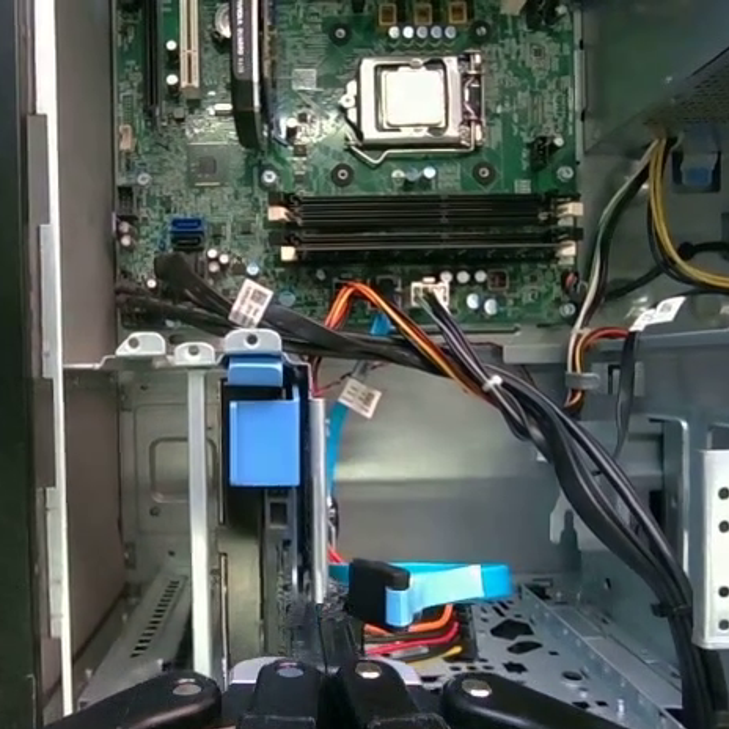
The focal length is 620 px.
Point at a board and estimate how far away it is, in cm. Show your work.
Pixel: (183, 164)
Edge pixels: (118, 163), (575, 163)
Size in the image = 575 - 118 = 457 px
Actual size ≈ 24.3 cm
Distance = focal length × actual size / size in the image = 620 × 24.3 / 457 = 33.0 cm
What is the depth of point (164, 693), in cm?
10.4
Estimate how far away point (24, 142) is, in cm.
17.4
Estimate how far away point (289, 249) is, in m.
0.306
